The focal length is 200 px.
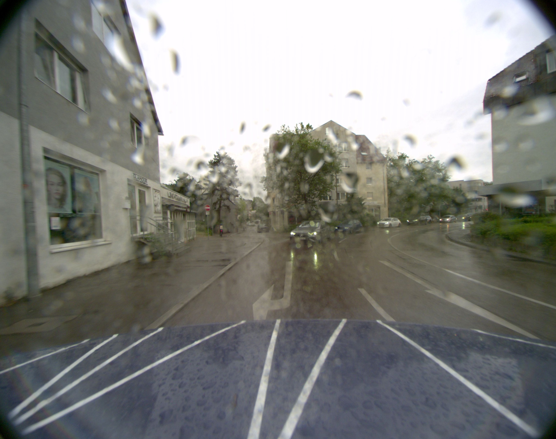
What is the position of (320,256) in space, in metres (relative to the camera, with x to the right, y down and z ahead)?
(1.88, 1.57, 8.87)

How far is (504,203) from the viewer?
15.8 m

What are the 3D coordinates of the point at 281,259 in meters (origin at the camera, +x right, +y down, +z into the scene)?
(0.11, 1.61, 8.29)

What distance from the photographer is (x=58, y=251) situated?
4.90 meters

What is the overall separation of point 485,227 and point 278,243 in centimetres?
1244

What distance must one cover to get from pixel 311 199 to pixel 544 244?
70.9ft

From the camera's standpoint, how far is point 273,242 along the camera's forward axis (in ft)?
48.1

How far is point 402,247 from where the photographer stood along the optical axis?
38.5 ft

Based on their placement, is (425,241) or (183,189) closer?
(425,241)

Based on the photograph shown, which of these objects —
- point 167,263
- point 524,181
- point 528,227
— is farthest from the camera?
point 524,181

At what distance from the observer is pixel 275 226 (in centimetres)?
3939

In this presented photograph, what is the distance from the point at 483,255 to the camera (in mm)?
9015

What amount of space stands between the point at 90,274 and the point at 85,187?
8.66ft

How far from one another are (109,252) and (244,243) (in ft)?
26.6

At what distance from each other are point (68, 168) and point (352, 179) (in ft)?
107

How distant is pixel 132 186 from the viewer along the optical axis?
27.7ft

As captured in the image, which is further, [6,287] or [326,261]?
[326,261]

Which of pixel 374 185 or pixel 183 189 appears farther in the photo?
pixel 183 189

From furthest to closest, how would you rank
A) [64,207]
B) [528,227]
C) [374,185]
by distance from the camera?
[374,185] > [528,227] > [64,207]

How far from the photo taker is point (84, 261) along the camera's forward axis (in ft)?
18.0

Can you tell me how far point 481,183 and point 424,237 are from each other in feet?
297

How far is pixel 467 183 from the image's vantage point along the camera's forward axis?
249 feet

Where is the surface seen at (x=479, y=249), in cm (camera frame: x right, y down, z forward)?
(1044, 145, 1018)
